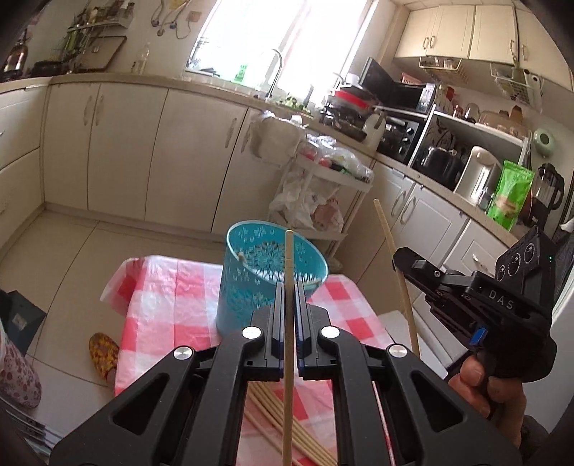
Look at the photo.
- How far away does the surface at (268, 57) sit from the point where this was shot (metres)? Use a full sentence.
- The distance from the camera to the surface at (268, 57) is 1.174 m.
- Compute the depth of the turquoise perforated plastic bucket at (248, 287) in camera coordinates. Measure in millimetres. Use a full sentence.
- In camera coordinates, the turquoise perforated plastic bucket at (248, 287) has a depth of 232 mm.
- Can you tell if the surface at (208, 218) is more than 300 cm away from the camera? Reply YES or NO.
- NO
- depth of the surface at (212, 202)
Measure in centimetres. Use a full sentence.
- From the viewpoint of this photo, the surface at (212, 202) is 104.8 cm away.
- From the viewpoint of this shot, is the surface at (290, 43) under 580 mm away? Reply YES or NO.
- NO
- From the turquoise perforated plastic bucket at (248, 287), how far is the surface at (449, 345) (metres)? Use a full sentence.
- The actual distance between the turquoise perforated plastic bucket at (248, 287) and the surface at (449, 345) is close to 0.853 m.
